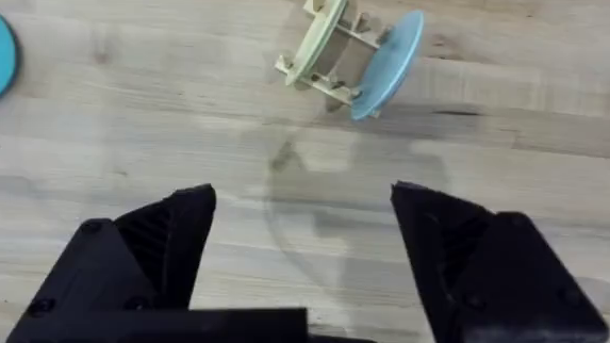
Input: Give the depth of point <522, 72> relative to the camera. Answer in metres. Leave out the unit.
Output: 0.438
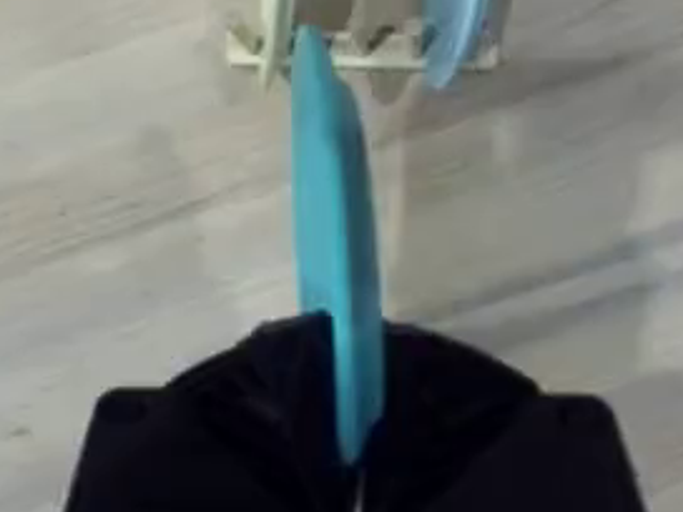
Input: Give the depth of point <249, 104> relative to the camera. Answer in metres. Leave out the unit.
Output: 0.447
